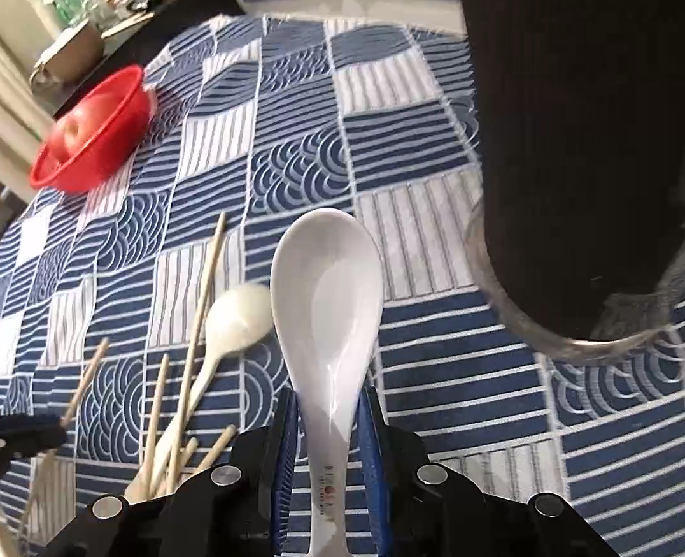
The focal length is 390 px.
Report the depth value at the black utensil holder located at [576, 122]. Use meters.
0.068

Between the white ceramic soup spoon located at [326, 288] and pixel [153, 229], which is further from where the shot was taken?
pixel [153, 229]

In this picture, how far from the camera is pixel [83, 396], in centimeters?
23.2

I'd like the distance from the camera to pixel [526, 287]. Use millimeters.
145

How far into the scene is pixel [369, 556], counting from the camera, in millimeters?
139

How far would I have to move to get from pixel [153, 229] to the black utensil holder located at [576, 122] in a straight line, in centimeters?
29.3

